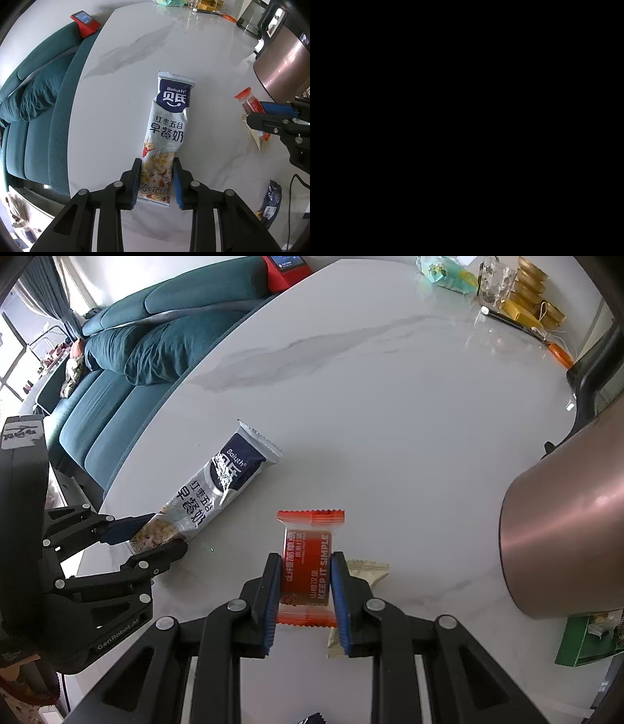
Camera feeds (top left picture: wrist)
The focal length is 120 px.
A grasp on the long cereal-milk sachet @ (168, 124) requires a jaw opening of about 0.04 meters.
The estimated depth of the long cereal-milk sachet @ (168, 124) from the camera is 0.12 meters.
